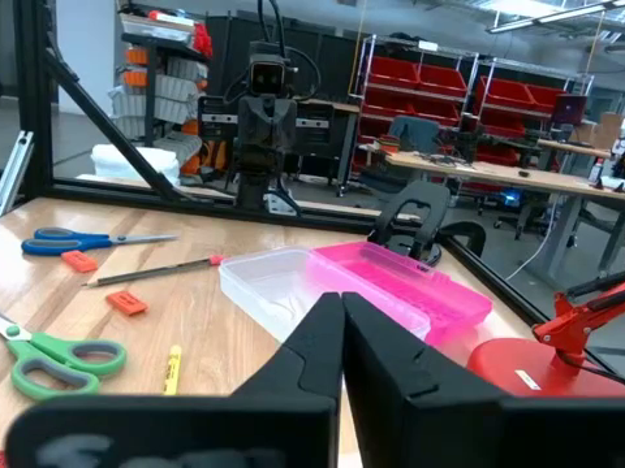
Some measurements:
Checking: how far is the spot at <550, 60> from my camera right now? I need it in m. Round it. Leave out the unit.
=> 5.04
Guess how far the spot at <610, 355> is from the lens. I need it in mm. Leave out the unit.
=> 2235
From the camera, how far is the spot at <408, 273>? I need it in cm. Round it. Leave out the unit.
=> 59
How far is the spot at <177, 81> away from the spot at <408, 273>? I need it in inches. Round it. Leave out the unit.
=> 99
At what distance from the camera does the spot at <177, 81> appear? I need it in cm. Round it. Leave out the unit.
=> 266
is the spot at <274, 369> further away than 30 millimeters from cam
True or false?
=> True.
